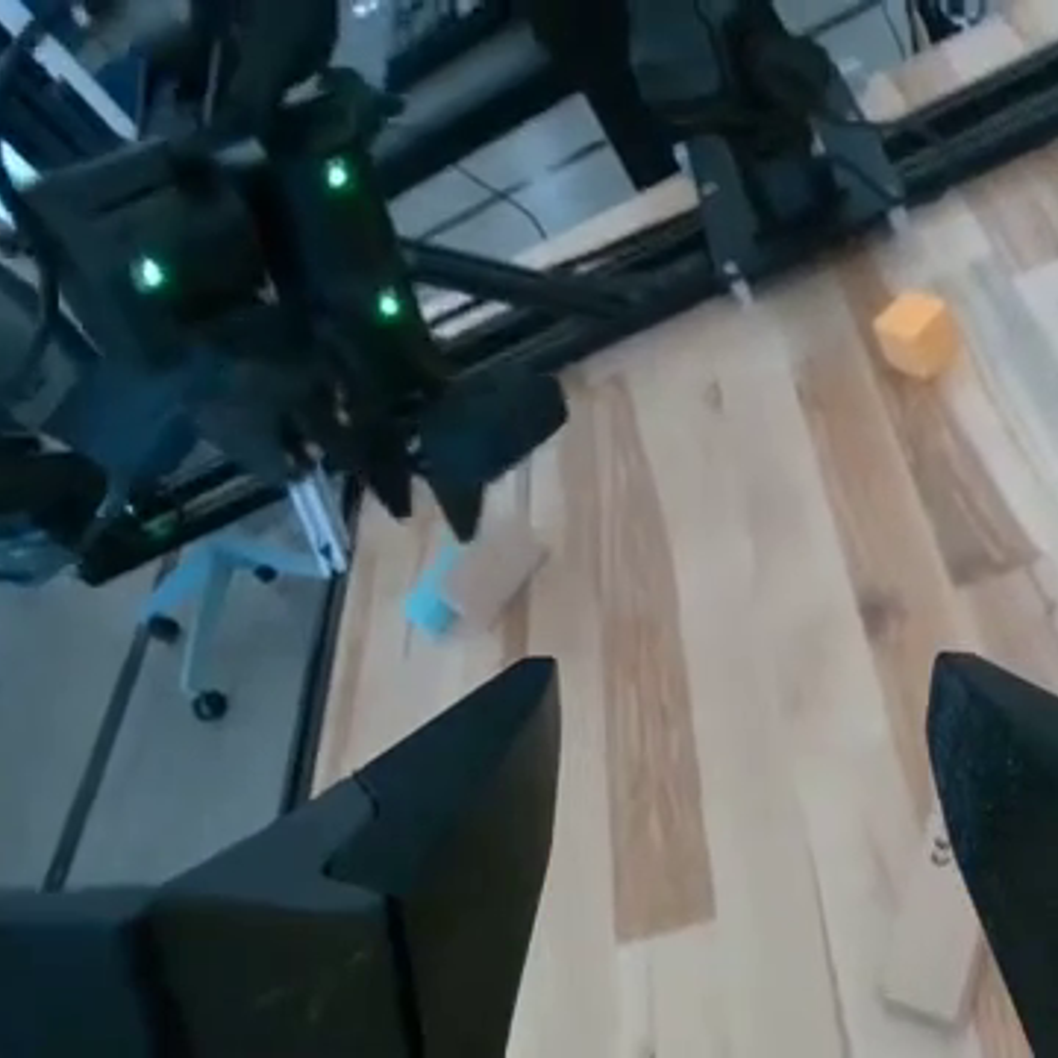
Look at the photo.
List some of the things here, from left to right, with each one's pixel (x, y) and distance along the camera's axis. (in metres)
office chair: [204, 571]; 2.262 m
blue block: [424, 606]; 0.561 m
orange block: [918, 333]; 0.498 m
wooden block: [936, 953]; 0.328 m

